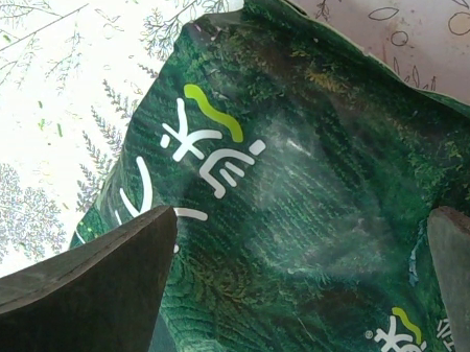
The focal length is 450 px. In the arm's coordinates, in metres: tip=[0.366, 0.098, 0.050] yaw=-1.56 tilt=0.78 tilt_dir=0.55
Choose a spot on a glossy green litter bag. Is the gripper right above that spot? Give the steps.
Glossy green litter bag: at (304, 158)
Where the gripper would land: (301, 216)
Gap right in the picture ~ 0.002 m
Gap up in the picture ~ 0.021 m
Picture right, in the arm's axes = (cos(yaw), sin(yaw)) = (cos(-1.56), sin(-1.56)) = (0.011, -1.000)
Picture up, in the arm's axes = (-sin(yaw), cos(yaw)) = (1.000, 0.011)
Move = gap right * picture right + gap up * picture up = 0.002 * (0.011, -1.000) + 0.021 * (1.000, 0.011) = (0.021, -0.002) m
Target = tip + move = (0.366, 0.098) + (0.021, -0.002) = (0.387, 0.096) m
Length of the move = sqrt(0.021**2 + (-0.002)**2) = 0.021 m
Lined up (within 0.02 m)? 0.021 >= 0.02, so no
